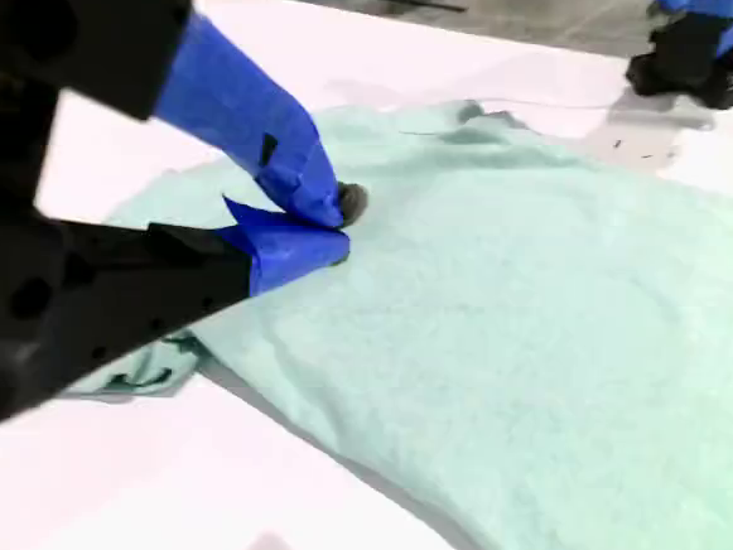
Please tell me the depth of point (415, 351) as seen from the camera. Tell me briefly.
=> In this image, the depth of point (415, 351) is roughly 16.4 cm.
Where in the image can you see the tshirt?
=> (527, 315)
